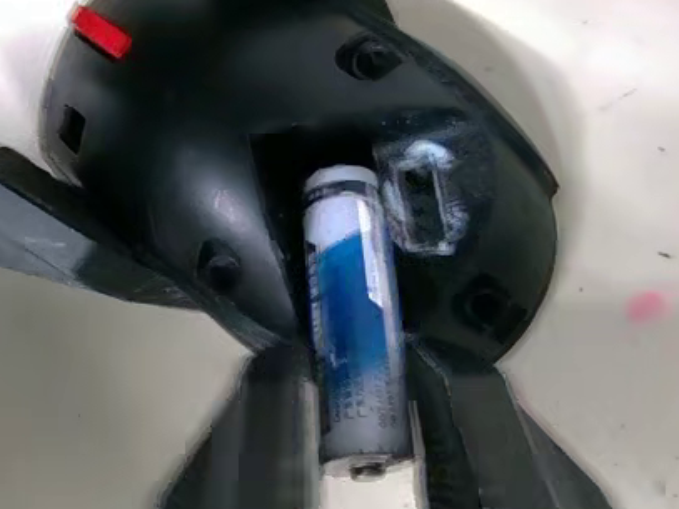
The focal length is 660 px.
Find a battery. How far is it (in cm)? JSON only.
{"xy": [356, 327], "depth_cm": 9.5}
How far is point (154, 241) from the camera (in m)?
0.12
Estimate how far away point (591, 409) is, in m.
0.12
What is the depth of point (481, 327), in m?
0.11
